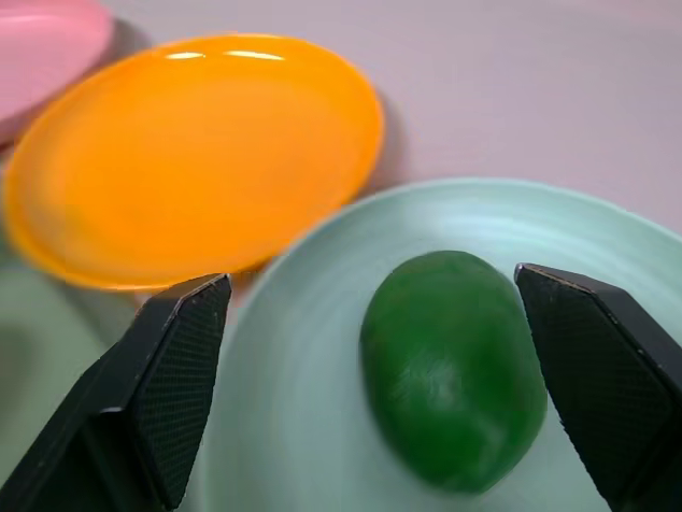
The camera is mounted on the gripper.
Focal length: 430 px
What distance separates the spot at pixel column 583, row 388 from the camera?
Its depth is about 77 mm.
What distance separates the spot at pixel column 517, row 452 from the camera?
Its depth is about 111 mm.
What distance separates the spot at pixel column 318, row 112 from the camera?
Its depth is about 255 mm.
What distance separates the spot at pixel column 357, row 416 from the camera?
Its depth is about 140 mm.
What distance separates the spot at pixel column 308, row 259 from the camera?
Its depth is about 169 mm.
What distance separates the spot at pixel column 537, row 340 from the camera?
Its depth is about 94 mm.
Give an estimate of the distance between the spot at pixel column 583, row 388 and the spot at pixel column 537, row 340.
roughly 17 mm
The spot at pixel column 590, row 270 to the spot at pixel column 308, row 259, how far?
It's about 116 mm.
